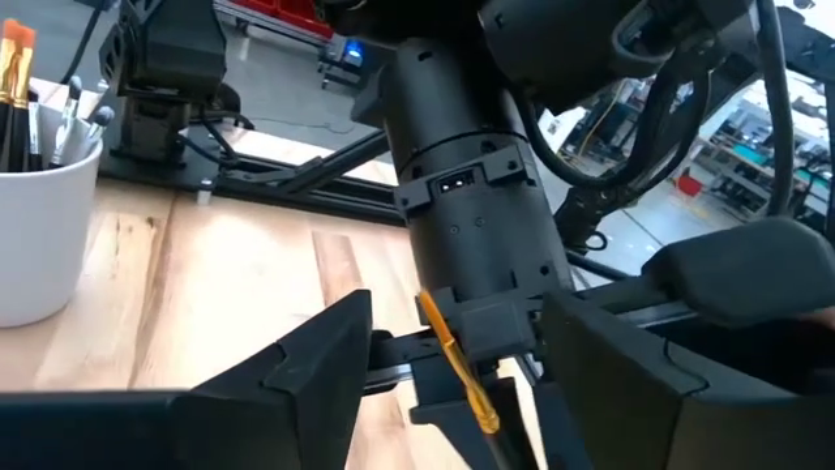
Cropping in from just one edge, from which edge, bottom or top, would the white cup at (45, 196) survive longer than the paintbrush at (24, 72)? -> top
Coming at the paintbrush at (24, 72) from the side opposite the gripper: is that from the left or right in the image? -> left
